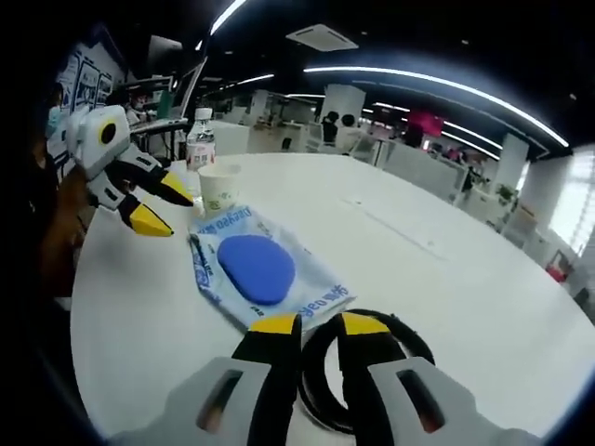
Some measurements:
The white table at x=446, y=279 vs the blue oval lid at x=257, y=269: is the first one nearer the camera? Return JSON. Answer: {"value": false}
